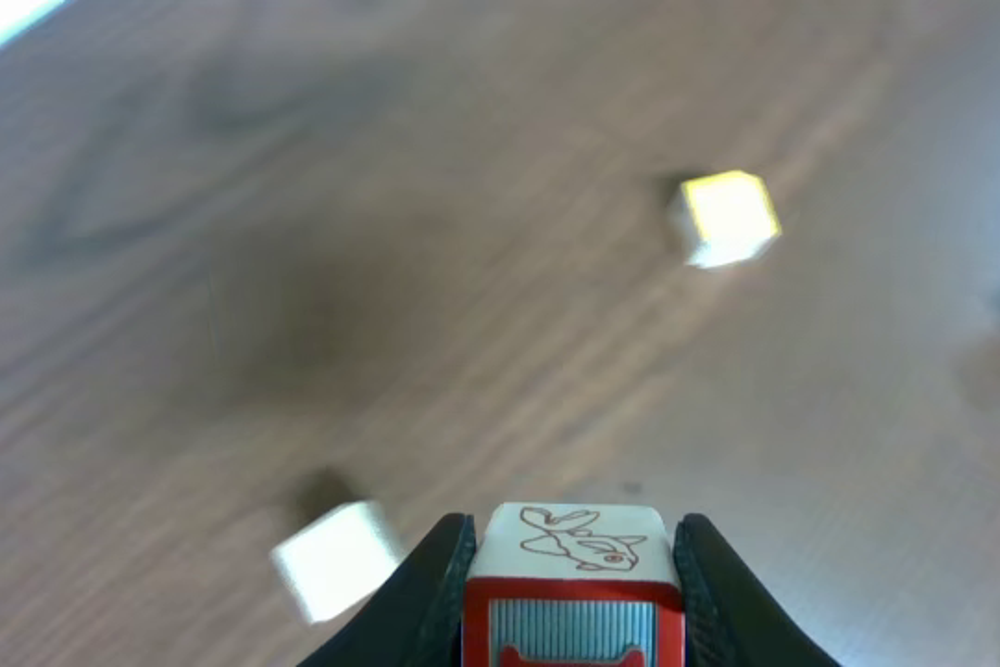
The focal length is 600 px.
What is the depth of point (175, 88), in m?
0.292
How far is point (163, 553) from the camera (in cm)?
23.6
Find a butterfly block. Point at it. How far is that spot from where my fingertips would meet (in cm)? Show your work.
Where the fingertips would meet: pixel (561, 547), depth ≈ 9.5 cm
Butterfly block: pixel (573, 593), depth ≈ 7.8 cm
Ahead = object depth − fingertip depth = 7.8 − 9.5 = -1.7 cm
Right of the fingertips ≈ 0.2 cm
Down from the fingertips ≈ 0.0 cm
Distance = √(ahead² + right² + down²) = √((-1.7)² + 0.2² + 0.0²) = 1.7 cm
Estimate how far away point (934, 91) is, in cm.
32.9
